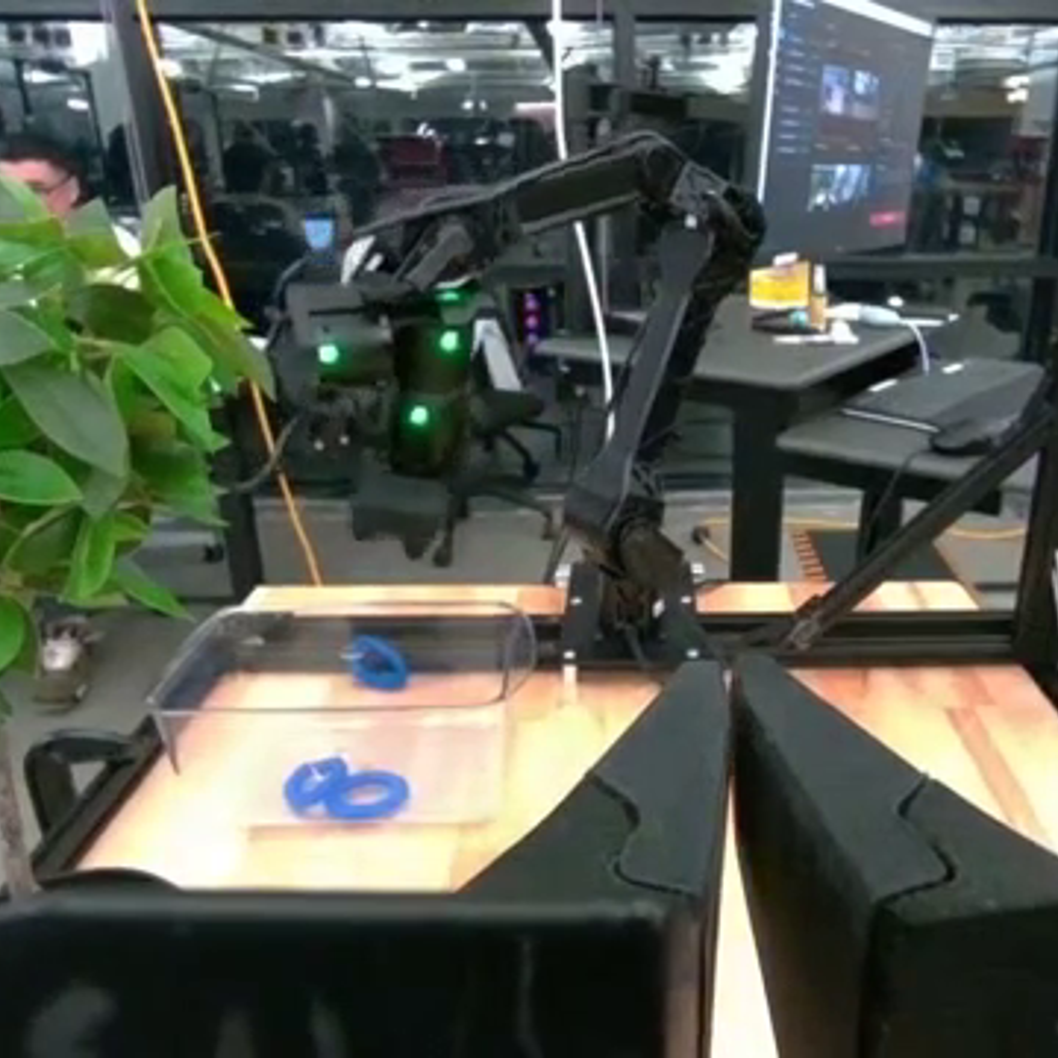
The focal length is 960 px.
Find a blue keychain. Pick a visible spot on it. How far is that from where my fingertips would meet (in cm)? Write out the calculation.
Where the fingertips would meet: pixel (731, 706), depth ≈ 11.0 cm
Blue keychain: pixel (330, 792), depth ≈ 68.2 cm
Forward = object depth − fingertip depth = 68.2 − 11.0 = 57.2 cm
Right of the fingertips ≈ -23.5 cm
Down from the fingertips ≈ 16.2 cm
Distance = √(forward² + right² + down²) = √(57.2² + (-23.5)² + 16.2²) = 63.9 cm
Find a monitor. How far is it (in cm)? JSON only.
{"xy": [847, 45], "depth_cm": 132.8}
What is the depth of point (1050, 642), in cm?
81.3
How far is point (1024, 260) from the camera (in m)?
3.403
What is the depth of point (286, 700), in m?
0.796
